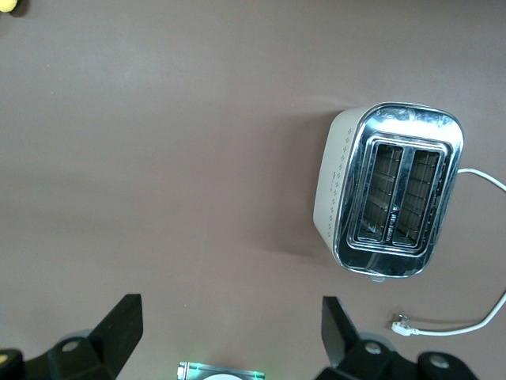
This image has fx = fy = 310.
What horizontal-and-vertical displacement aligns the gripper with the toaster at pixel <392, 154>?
right 20.9 cm and up 8.0 cm

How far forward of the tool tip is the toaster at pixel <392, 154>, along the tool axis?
around 27.8 cm

